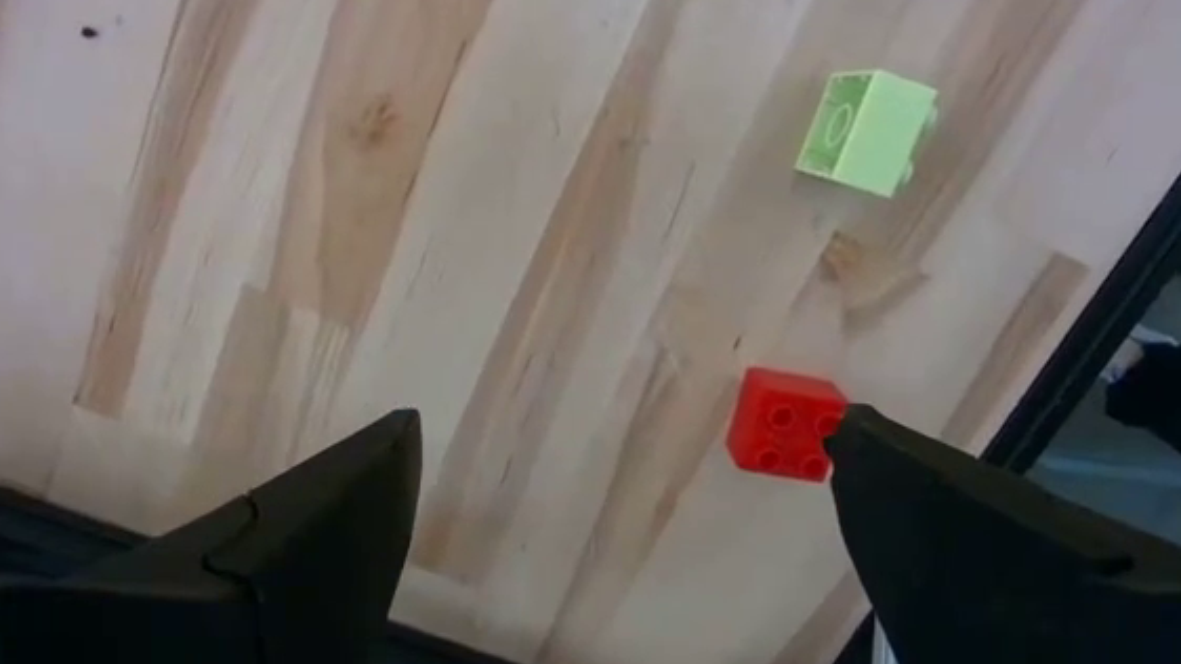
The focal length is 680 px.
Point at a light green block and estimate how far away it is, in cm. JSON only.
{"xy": [866, 131], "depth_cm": 19.1}
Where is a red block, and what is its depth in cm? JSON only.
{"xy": [786, 425], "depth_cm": 22.9}
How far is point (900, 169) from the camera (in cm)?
19.3
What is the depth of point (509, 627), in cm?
27.7
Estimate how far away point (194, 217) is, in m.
0.23
